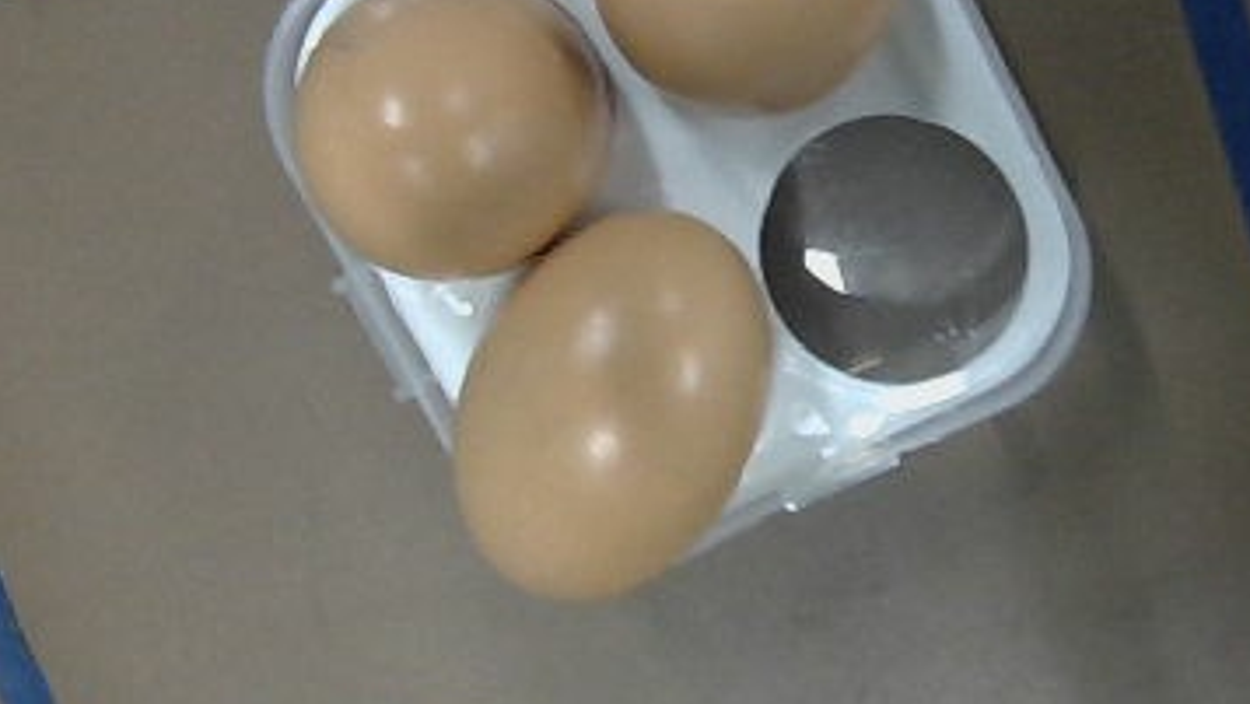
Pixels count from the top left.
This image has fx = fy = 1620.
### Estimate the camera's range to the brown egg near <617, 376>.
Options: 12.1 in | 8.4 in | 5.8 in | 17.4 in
8.4 in

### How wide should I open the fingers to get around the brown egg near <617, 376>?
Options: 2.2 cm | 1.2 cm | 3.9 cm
3.9 cm

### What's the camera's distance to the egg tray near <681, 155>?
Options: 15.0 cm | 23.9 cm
23.9 cm

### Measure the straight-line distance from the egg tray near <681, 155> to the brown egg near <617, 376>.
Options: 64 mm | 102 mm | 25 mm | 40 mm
40 mm

